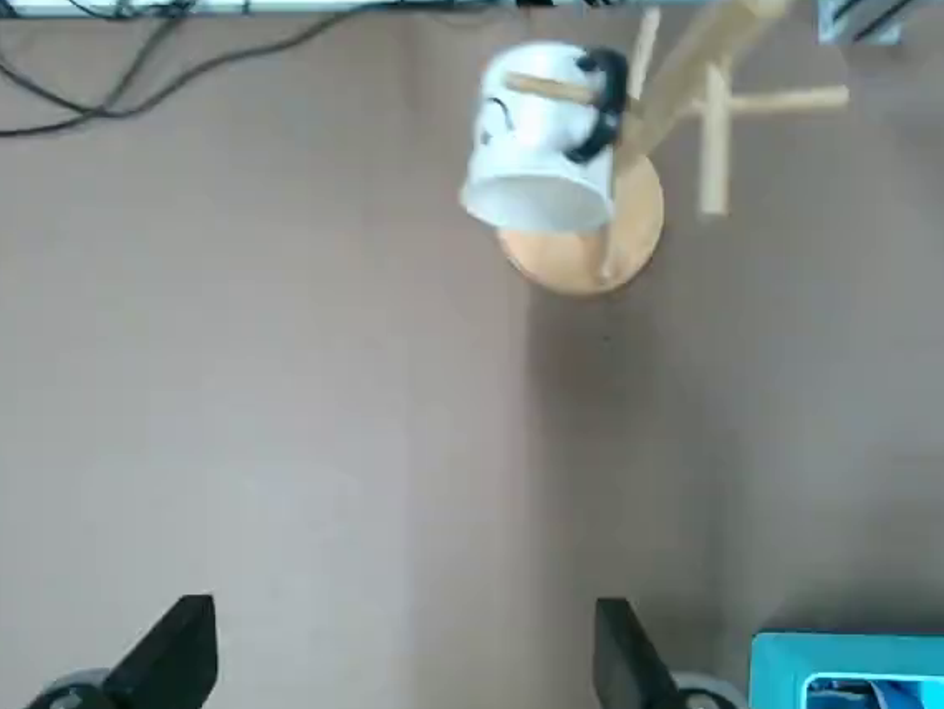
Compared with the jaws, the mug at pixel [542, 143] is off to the right.
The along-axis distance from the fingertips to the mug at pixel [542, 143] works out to 23.5 centimeters.
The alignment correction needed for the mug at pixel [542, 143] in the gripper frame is 6.1 centimeters to the right and 16.9 centimeters up.
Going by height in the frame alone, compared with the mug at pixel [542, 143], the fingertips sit lower.
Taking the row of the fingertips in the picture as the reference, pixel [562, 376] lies above it.
